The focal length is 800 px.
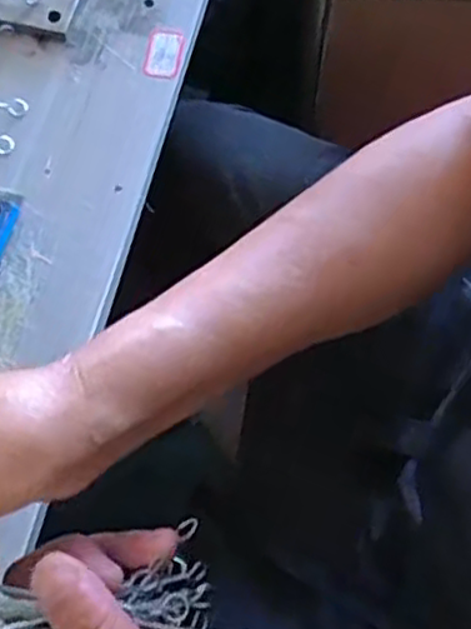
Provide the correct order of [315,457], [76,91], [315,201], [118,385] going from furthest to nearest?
1. [315,457]
2. [76,91]
3. [315,201]
4. [118,385]

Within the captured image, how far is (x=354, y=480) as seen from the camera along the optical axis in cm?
59.7

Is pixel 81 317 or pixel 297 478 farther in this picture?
pixel 297 478

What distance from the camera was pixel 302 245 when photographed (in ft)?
1.16

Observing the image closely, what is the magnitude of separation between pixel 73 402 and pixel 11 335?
7.29 inches

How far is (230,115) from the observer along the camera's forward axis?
64.1 cm

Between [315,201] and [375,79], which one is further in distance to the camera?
[375,79]

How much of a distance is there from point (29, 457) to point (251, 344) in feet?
0.33

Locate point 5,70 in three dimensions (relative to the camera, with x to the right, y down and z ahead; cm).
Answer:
(-15.8, -16.7, 52.9)

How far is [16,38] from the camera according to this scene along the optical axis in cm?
53.5

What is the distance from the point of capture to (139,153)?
516 mm

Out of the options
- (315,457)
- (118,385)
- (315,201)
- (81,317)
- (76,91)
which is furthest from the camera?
(315,457)

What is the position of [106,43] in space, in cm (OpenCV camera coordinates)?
(-9.0, -18.9, 53.7)

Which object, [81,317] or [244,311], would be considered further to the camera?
[81,317]

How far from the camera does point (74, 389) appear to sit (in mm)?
317

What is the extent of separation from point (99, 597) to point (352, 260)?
17.3 centimetres

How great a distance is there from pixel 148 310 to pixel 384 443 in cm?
30.1

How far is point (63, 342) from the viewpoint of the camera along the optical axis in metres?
0.48

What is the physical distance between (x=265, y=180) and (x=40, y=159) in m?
0.17

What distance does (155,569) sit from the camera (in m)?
0.36

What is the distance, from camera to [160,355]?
0.33m

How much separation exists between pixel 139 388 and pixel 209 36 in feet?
3.51

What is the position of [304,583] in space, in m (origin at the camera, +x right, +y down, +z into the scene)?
(0.048, 0.186, 0.590)
